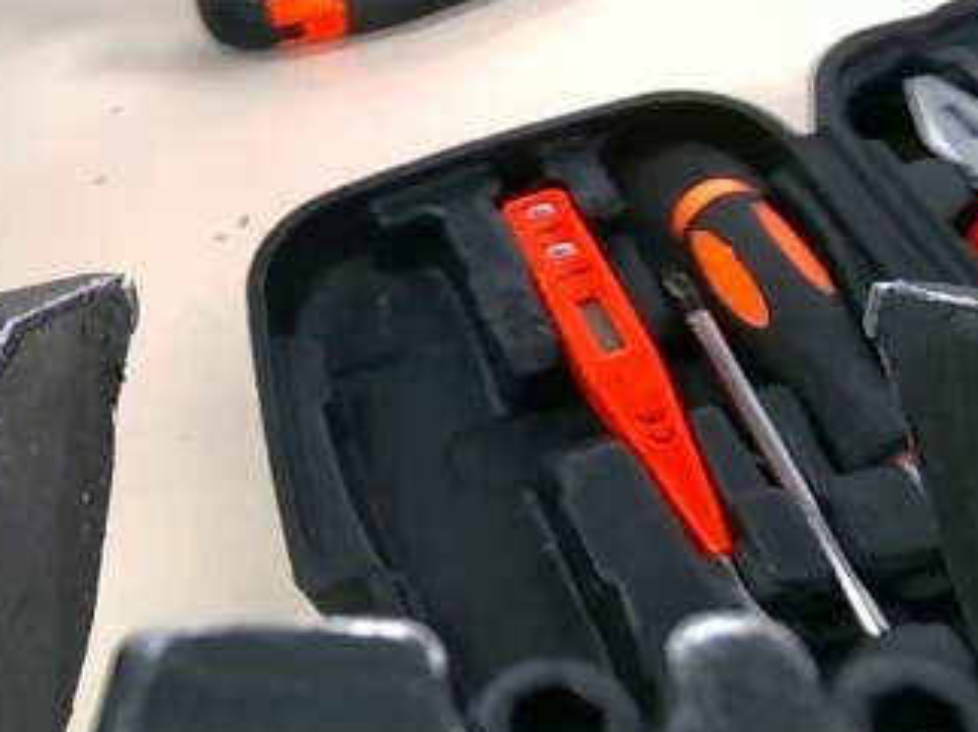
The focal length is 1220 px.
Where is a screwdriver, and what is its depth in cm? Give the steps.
Pixel: (776, 293)
Endpoints: (730, 336), (825, 265)
Size in the image = √((825 − 730)² + (336 − 265)²) = 119 px
True size ≈ 2.6 cm
Distance from the camera = focal length × true size / size in the image = 1220 × 2.6 / 119 = 26.7 cm
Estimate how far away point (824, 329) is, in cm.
25.5
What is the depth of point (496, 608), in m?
0.238
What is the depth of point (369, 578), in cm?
22.5
